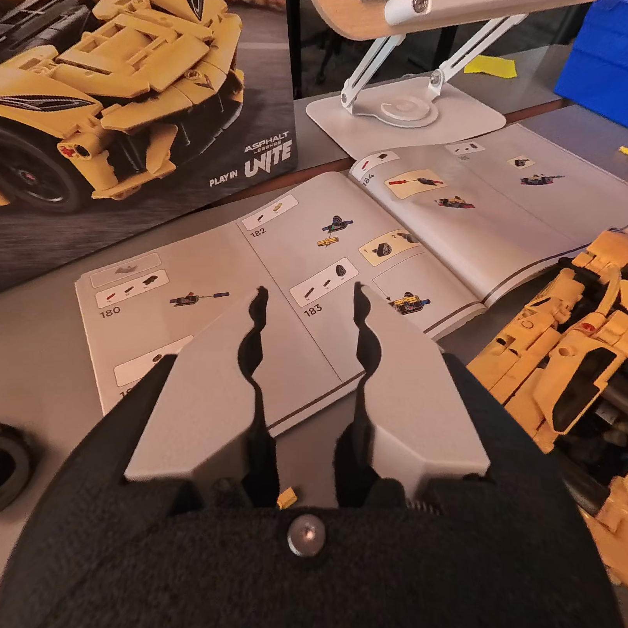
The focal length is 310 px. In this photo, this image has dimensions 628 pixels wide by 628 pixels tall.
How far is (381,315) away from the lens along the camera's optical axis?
4.38 inches

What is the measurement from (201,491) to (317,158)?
0.366 m

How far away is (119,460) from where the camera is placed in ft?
0.210

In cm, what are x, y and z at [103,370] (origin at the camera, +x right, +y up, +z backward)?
(-14.1, -3.8, -21.0)

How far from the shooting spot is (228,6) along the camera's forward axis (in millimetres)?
220

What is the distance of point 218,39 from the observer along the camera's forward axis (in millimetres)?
228

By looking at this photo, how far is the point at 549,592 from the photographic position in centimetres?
4.6

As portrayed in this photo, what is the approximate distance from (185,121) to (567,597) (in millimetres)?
312

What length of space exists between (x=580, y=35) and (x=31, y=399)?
2.262ft

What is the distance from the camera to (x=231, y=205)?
312 mm

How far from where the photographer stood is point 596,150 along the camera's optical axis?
37.0 centimetres

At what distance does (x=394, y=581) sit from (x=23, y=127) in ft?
0.950

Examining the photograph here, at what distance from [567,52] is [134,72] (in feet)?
2.308

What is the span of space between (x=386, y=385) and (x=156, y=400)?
2.29 inches

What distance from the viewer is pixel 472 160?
1.135 ft

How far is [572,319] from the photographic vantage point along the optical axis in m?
0.199

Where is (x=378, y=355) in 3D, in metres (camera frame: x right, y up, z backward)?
(0.020, -0.013, -0.094)

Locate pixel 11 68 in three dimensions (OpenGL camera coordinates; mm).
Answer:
(-171, 139, -179)
